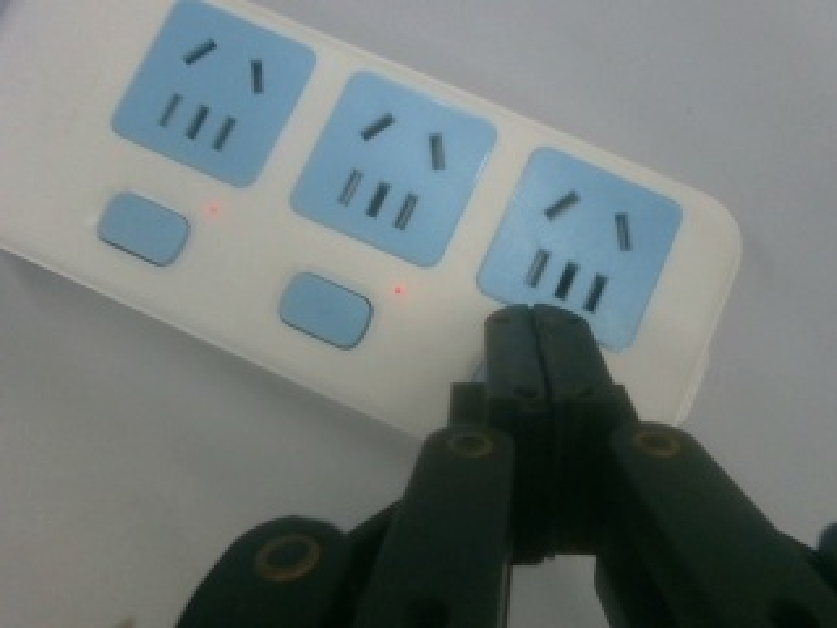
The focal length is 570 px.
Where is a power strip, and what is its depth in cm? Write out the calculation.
Location: (312, 205)
Opposite edges: (270, 367), (398, 66)
Apparent span = √((398 − 270)² + (367 − 66)²) = 327 px
True span ≈ 6.9 cm
Depth = focal length × true span / apparent span = 570 × 6.9 / 327 = 12.0 cm
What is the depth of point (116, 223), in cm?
11.8
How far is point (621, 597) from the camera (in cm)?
7.0
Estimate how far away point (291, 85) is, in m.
0.121
